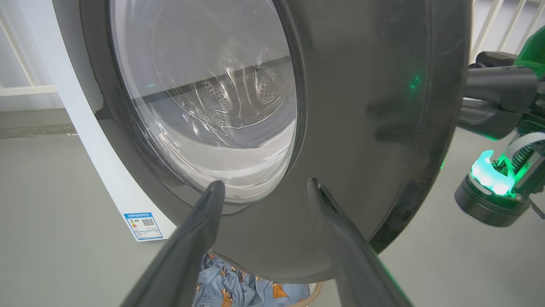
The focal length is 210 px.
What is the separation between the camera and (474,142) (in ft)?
3.606

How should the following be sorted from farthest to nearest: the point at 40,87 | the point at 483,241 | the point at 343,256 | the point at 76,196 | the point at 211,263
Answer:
the point at 40,87, the point at 76,196, the point at 483,241, the point at 211,263, the point at 343,256

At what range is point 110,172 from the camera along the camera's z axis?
0.424 meters

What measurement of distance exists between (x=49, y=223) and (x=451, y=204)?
1313 mm

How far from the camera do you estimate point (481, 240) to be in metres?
0.590

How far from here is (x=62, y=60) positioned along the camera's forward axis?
1.023 feet

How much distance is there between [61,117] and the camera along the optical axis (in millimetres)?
1124

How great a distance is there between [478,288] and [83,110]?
3.065 ft

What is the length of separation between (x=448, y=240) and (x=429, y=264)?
0.130 m

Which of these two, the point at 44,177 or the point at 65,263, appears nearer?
the point at 65,263

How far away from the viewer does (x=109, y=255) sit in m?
0.526

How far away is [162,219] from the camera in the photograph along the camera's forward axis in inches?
20.10

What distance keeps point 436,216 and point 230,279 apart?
0.670m

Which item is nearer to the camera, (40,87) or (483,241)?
(483,241)

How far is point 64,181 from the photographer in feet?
2.502

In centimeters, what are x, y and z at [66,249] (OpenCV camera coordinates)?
(-55.0, 26.7, 53.1)

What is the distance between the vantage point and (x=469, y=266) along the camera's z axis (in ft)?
1.722

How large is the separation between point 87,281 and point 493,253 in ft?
3.485

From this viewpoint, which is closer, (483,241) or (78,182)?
(483,241)

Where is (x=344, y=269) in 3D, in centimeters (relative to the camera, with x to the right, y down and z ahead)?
(2.4, 3.9, 6.9)

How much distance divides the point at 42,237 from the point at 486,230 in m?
1.323

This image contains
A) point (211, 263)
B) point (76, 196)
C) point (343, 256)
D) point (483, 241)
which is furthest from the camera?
point (76, 196)

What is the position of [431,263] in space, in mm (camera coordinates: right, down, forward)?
(417, 299, 534)
